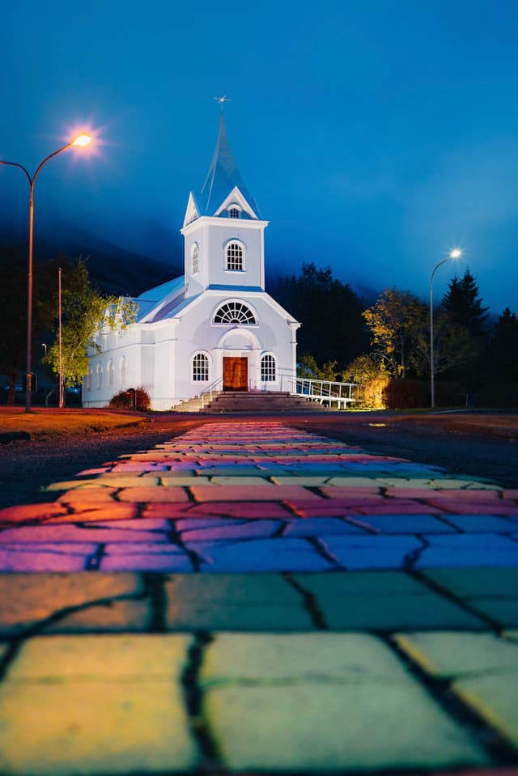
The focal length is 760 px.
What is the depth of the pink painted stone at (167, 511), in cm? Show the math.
Edges: (142, 511), (193, 510)
Real size ≈ 34.4 cm
Size in the image = sqrt((193 - 142)^2 + (511 - 510)^2) = 51 px
Distance = focal length * real size / size in the image = 760 * 34.4 / 51 = 512.6 cm
